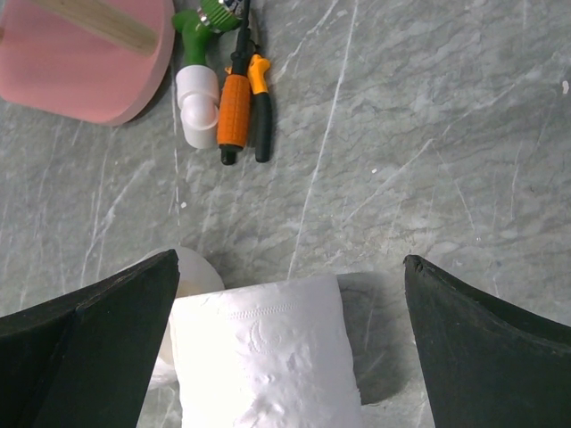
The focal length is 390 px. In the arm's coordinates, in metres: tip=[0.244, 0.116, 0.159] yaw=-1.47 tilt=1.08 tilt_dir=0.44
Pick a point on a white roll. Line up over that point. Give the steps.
White roll: at (260, 341)
Spot straight below the gripper: (407, 258)
Error right in the image ≈ -0.053 m
Error up in the image ≈ -0.045 m
Image right, in the arm's axes = (cos(yaw), sin(yaw)) = (cos(-1.47), sin(-1.47)) = (0.101, -0.995)
Image up, in the arm's axes = (-sin(yaw), cos(yaw)) = (0.995, 0.101)
Move = error right × image right + error up × image up = -0.053 × (0.101, -0.995) + (-0.045) × (0.995, 0.101) = (-0.050, 0.048) m
Goal = tip + move = (0.244, 0.116) + (-0.050, 0.048) = (0.194, 0.164) m
Distance to move = √((-0.050)² + 0.048²) = 0.069 m
Lined up to begin with (within 0.02 m)? 0.069 ≥ 0.02, so no
